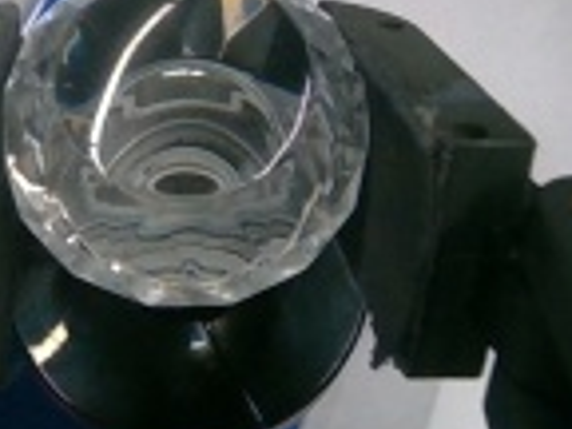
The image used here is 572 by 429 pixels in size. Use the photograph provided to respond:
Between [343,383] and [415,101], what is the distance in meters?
0.10

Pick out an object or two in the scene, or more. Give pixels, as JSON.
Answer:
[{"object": "stamp", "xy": [184, 148]}]

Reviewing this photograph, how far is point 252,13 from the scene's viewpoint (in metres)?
0.10

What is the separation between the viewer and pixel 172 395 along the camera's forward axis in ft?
0.37

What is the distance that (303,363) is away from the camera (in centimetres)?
11.9

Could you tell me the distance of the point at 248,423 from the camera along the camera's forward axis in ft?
0.37

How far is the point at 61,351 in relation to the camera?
112 millimetres

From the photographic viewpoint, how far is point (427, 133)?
0.282ft

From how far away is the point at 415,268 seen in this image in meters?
0.09

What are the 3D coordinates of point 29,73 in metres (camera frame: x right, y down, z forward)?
(-0.030, -0.016, 0.096)

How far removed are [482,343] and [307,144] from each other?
0.03m

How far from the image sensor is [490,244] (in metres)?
0.09

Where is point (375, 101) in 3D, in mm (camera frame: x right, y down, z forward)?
(9, -12, 96)
